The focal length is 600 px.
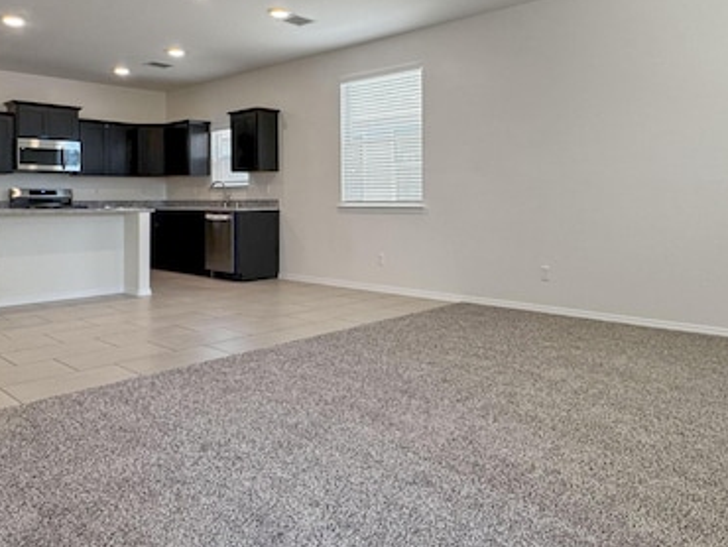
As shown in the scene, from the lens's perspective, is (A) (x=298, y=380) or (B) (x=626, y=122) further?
(B) (x=626, y=122)

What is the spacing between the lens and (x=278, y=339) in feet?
13.9

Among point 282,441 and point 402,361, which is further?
point 402,361

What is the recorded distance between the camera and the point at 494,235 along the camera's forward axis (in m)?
5.41

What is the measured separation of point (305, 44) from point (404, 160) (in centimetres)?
168

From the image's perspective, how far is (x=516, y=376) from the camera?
3.27 metres

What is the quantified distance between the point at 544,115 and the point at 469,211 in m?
1.12

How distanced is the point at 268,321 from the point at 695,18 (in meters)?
3.91

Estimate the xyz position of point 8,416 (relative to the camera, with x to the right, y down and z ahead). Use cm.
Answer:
(-153, 61, 276)

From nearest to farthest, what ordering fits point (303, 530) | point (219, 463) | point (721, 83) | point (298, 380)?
1. point (303, 530)
2. point (219, 463)
3. point (298, 380)
4. point (721, 83)

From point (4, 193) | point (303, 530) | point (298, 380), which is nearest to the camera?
point (303, 530)

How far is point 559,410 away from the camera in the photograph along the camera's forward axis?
2742mm

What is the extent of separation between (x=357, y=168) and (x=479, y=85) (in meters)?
1.75

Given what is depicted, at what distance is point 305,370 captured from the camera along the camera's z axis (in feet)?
11.3

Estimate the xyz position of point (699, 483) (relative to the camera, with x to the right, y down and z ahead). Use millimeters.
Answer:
(1146, 709, 2022)

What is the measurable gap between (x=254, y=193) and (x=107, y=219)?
2156mm

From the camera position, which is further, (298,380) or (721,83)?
(721,83)

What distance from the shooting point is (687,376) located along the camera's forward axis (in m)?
3.23

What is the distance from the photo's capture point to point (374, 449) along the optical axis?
235 cm

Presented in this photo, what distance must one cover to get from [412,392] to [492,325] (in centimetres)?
175

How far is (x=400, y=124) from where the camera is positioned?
6124mm

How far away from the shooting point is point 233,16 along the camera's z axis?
547 cm

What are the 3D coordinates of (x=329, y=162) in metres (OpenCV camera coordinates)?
(-0.38, -1.29, 6.87)
